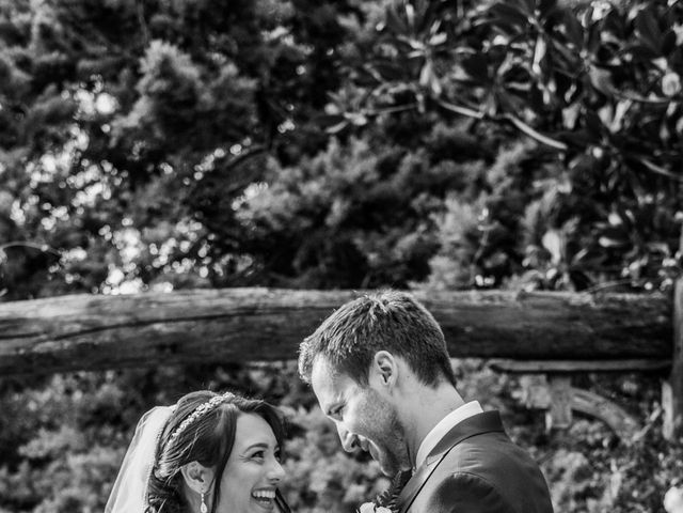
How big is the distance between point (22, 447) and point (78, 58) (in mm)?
3437

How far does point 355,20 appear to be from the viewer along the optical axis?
900 centimetres

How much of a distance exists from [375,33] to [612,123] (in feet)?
10.4

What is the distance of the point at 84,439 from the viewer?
312 inches

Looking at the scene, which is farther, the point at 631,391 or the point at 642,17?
the point at 631,391

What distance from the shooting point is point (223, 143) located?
8.95m

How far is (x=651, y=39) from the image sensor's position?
5.63 m

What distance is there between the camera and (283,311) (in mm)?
5488

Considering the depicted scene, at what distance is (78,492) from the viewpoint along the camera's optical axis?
297 inches

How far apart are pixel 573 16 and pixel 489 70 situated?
1279mm

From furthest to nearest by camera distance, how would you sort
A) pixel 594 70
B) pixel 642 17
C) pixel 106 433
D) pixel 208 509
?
1. pixel 106 433
2. pixel 594 70
3. pixel 642 17
4. pixel 208 509

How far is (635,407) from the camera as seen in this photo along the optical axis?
657 cm

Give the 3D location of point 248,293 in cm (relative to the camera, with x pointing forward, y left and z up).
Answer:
(551, 52, -20)

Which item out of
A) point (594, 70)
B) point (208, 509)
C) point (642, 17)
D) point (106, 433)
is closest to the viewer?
point (208, 509)

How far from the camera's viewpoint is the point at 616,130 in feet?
21.1

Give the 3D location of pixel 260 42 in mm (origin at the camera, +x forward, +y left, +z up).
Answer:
(8961, 729, 1936)

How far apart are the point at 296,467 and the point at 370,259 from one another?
1846mm

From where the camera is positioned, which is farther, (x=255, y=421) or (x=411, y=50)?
(x=411, y=50)

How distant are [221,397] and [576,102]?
4.09 metres

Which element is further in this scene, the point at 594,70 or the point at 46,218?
the point at 46,218

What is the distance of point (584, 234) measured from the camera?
7645 mm

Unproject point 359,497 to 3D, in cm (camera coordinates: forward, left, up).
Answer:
(713, -13, -173)

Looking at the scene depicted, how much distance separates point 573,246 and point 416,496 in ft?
16.7
